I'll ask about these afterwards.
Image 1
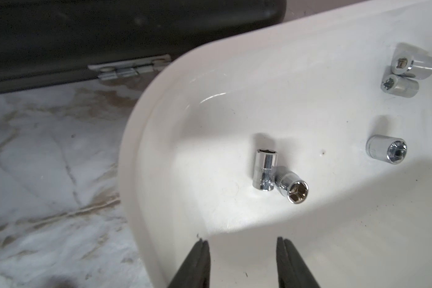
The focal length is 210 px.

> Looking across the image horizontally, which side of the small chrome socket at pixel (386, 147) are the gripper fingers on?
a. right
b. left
b
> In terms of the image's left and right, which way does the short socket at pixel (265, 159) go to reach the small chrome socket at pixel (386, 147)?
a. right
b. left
a
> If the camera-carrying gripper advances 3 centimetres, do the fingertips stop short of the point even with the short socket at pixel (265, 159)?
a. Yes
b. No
a
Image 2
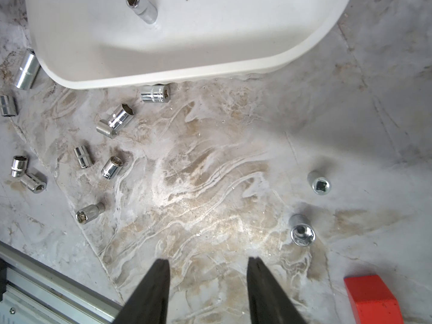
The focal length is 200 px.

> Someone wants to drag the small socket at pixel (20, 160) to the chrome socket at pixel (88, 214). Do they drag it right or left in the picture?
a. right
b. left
a
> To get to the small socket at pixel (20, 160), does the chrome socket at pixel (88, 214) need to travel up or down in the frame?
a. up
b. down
a
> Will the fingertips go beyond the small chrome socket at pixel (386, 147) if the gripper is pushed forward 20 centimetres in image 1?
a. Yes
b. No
a
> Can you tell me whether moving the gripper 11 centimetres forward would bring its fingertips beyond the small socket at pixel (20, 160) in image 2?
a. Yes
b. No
b
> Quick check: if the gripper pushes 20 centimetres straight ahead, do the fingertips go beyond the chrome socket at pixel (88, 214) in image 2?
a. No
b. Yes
b
